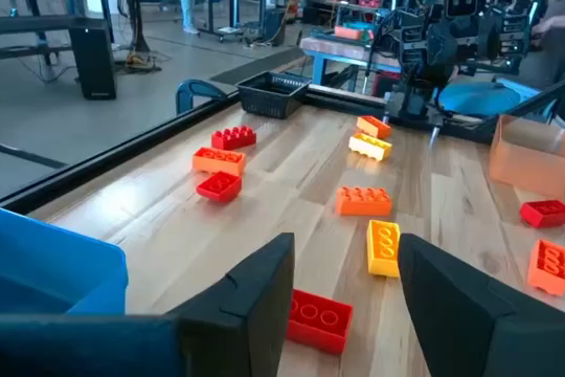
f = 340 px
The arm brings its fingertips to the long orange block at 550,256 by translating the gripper twenty-four centimetres right, thirteen centimetres down and twenty-two centimetres forward.
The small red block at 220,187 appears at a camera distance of thirty-nine centimetres.
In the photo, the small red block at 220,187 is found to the left of the gripper.
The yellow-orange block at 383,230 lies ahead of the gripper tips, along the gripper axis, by twenty-three centimetres.
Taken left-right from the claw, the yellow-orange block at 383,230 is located six centimetres right.
